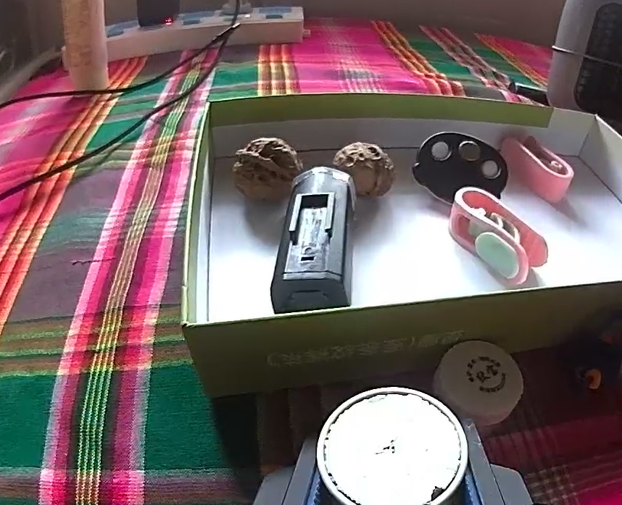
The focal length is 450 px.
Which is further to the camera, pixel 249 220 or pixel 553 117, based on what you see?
pixel 553 117

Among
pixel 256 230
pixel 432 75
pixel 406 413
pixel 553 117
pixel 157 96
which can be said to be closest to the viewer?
pixel 406 413

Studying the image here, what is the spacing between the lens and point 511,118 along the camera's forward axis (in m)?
0.242

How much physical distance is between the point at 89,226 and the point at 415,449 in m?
0.181

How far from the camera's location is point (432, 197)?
0.705 feet

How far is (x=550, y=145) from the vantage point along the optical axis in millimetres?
257

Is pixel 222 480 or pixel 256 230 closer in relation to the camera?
pixel 222 480

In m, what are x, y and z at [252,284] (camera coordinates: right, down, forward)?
(-0.022, 0.012, 0.169)

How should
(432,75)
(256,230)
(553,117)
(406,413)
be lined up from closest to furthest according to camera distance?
(406,413)
(256,230)
(553,117)
(432,75)

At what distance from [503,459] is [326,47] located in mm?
392

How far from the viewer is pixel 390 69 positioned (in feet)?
1.191

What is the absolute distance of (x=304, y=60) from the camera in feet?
1.206

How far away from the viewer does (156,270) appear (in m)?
0.177

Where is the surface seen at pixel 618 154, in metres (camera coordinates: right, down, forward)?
(0.185, -0.069, 0.226)

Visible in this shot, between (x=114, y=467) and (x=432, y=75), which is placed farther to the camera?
(x=432, y=75)

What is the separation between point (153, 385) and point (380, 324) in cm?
7.9

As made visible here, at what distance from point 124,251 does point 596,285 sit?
0.612 feet

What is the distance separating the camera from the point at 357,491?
8.3 centimetres

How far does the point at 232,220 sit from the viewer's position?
197mm

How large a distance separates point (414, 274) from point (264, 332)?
0.269 feet

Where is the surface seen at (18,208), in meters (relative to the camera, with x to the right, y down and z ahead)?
(-0.169, -0.031, 0.216)

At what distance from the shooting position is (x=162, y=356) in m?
0.148

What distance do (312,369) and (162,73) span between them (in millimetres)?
328
